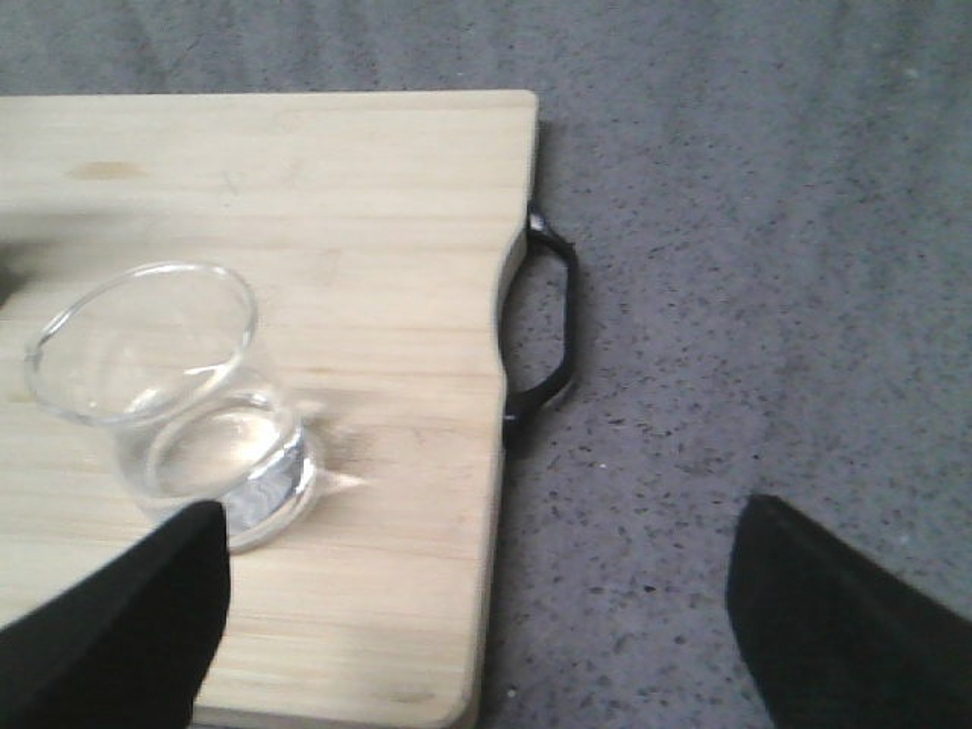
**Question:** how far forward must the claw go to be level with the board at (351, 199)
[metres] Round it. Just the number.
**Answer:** 0.20

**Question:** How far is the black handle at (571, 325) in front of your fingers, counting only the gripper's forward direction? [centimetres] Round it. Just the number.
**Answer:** 14

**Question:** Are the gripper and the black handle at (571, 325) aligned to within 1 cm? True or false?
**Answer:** False

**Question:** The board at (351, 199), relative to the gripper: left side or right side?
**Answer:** left

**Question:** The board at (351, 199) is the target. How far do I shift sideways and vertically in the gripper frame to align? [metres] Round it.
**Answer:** left: 0.05, then up: 0.02

